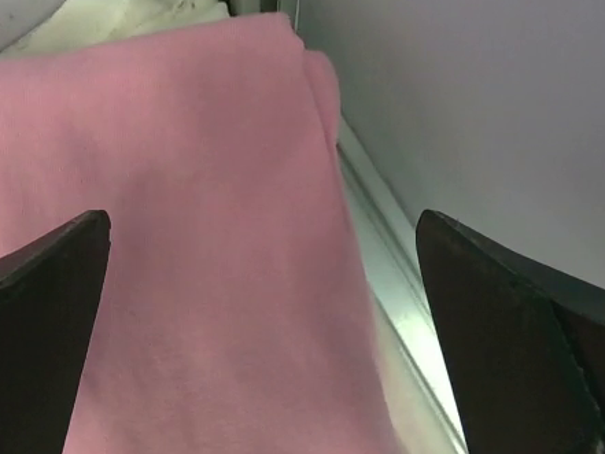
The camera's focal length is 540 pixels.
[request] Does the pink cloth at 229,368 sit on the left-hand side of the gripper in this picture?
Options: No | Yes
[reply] Yes
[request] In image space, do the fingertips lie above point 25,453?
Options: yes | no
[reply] yes
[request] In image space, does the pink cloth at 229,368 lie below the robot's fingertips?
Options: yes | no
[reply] yes
